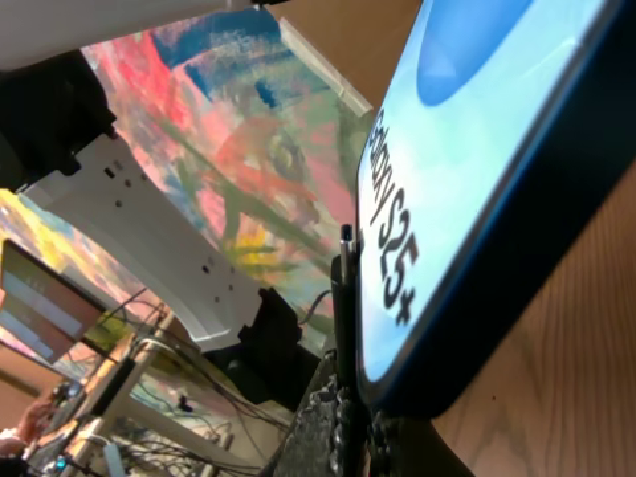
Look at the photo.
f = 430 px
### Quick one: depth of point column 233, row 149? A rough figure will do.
1046 millimeters

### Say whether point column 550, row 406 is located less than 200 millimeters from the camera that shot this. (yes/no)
no

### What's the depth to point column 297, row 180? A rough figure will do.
1044 millimeters

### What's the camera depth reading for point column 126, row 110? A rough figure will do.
1085 millimeters

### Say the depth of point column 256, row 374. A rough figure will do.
402 millimeters

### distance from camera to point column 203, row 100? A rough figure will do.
976 millimeters

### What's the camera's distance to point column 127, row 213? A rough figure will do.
329 millimeters

